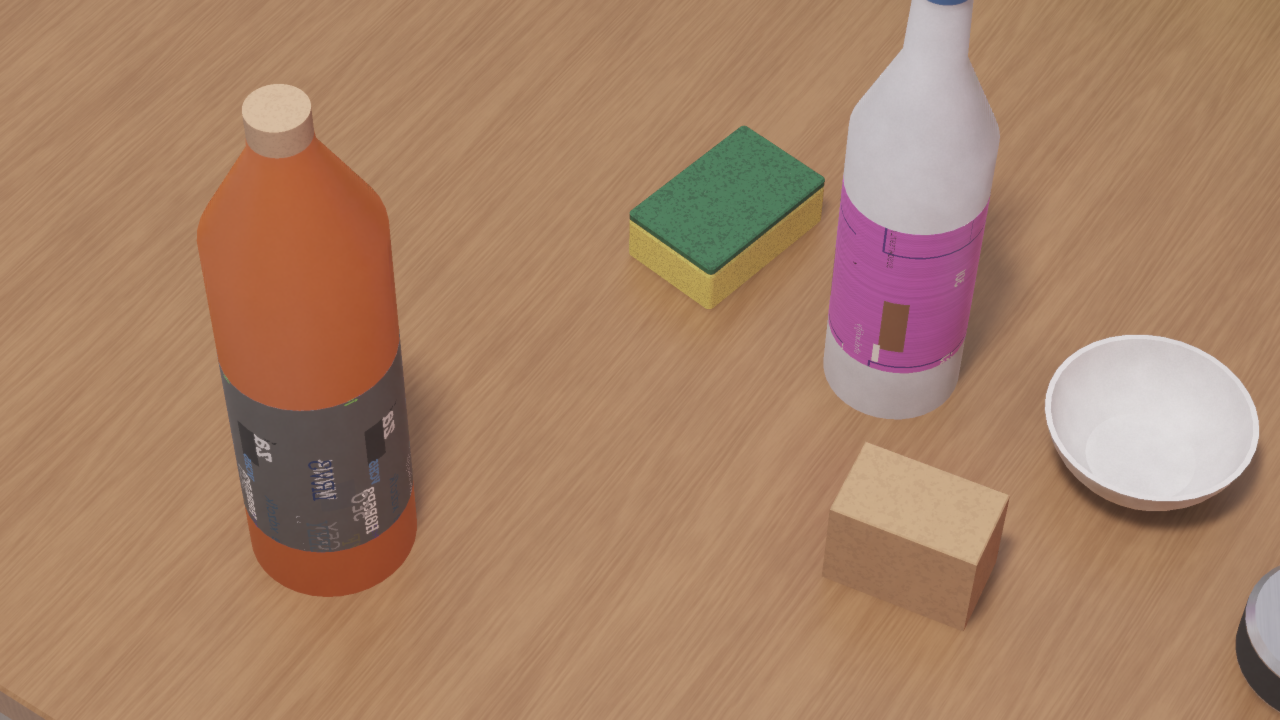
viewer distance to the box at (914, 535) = 1.26 metres
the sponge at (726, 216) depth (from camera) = 1.43 metres
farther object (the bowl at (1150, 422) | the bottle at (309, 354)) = the bowl
